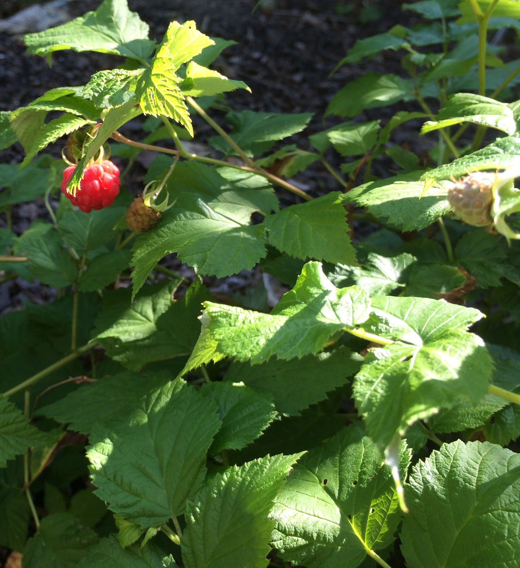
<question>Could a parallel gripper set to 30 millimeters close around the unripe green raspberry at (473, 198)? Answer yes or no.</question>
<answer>Yes</answer>
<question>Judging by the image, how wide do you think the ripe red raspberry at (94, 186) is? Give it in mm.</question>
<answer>21 millimeters or so.</answer>
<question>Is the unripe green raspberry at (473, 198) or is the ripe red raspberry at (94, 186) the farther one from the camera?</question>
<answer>It would be the ripe red raspberry.</answer>
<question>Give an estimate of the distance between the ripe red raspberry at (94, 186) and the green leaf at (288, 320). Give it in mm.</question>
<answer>roughly 103 millimeters</answer>
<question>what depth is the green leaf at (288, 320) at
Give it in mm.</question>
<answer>210 millimeters.</answer>
